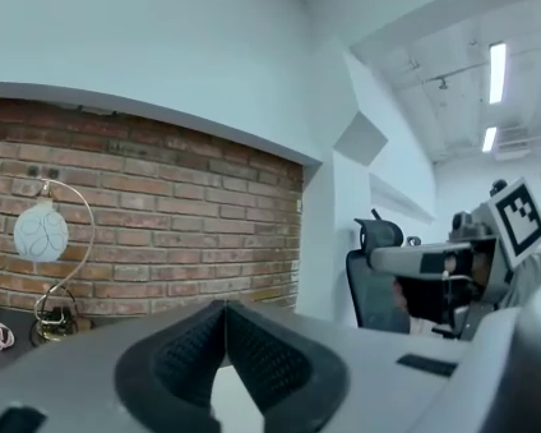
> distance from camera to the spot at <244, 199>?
80.1 centimetres.
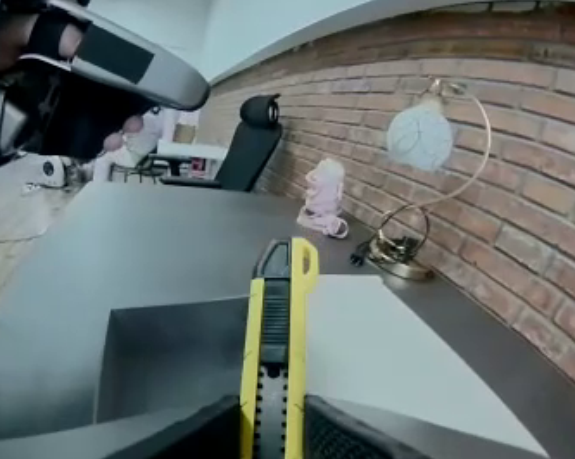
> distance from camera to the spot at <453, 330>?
36.7 centimetres.
